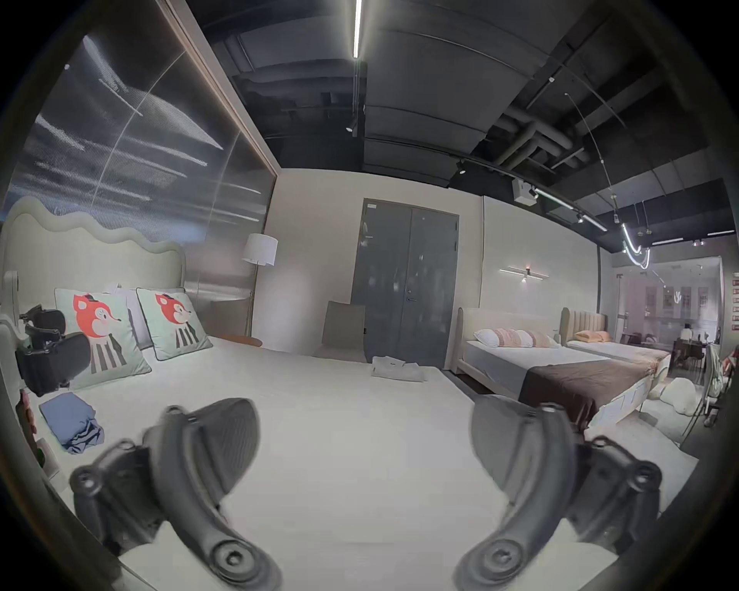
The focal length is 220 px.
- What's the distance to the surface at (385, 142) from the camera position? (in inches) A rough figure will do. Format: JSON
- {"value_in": 88}
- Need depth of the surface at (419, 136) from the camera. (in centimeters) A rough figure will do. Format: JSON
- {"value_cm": 201}
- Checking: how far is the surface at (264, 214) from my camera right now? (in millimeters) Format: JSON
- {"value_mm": 2779}
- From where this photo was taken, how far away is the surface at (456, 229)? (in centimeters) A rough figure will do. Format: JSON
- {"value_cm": 304}
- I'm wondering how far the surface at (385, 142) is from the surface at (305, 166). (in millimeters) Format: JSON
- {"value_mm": 1362}
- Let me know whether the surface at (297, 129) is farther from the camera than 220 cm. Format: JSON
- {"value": true}
